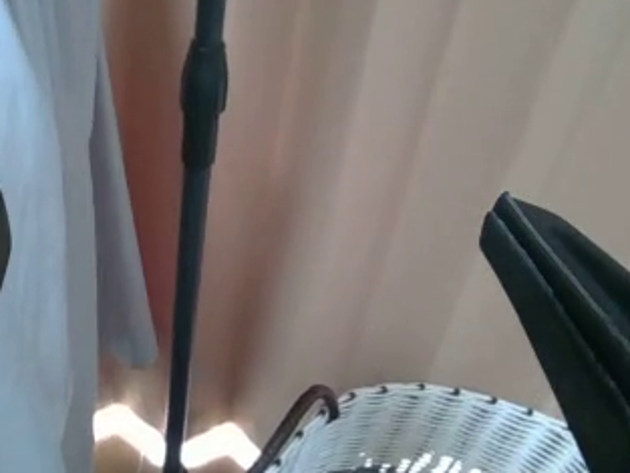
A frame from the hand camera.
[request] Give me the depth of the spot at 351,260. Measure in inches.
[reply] 34.1 in.
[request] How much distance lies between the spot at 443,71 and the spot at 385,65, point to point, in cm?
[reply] 6.2 cm.
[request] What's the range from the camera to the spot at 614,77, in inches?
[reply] 29.3 in.
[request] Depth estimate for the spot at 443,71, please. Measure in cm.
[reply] 71.1 cm.
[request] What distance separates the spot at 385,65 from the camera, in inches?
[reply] 27.4 in.
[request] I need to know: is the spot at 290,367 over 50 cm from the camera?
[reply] Yes.
